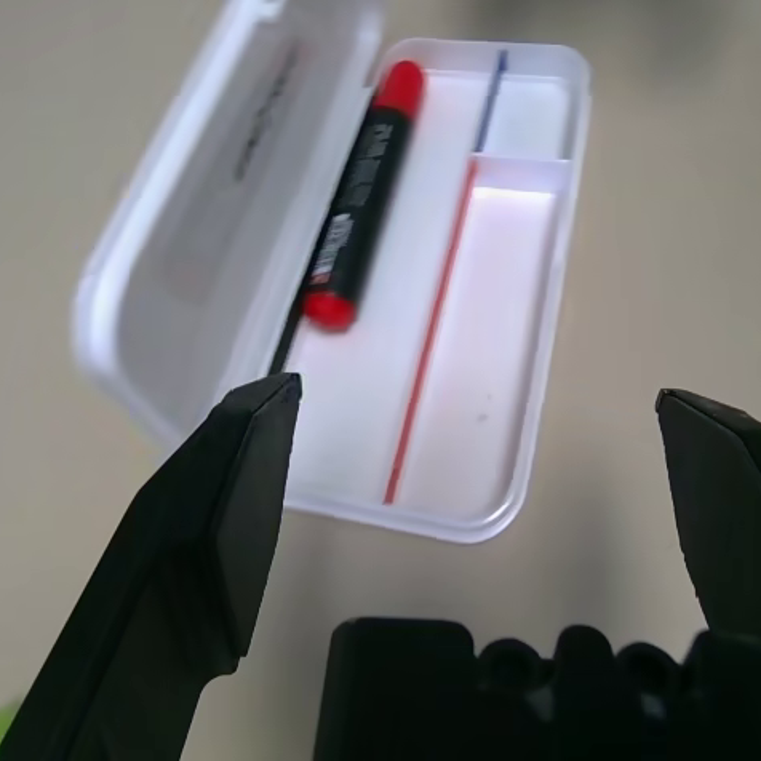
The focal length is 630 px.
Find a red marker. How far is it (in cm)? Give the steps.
Position in the image: (346, 245)
Endpoints: (338, 186), (387, 201)
Apparent size = √((387 − 338)² + (201 − 186)²) = 51 px
Physical size ≈ 1.8 cm
Depth = focal length × physical size / apparent size = 630 × 1.8 / 51 = 22.2 cm
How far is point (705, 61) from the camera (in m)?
0.262
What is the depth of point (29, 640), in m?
0.182
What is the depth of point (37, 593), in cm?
18.8
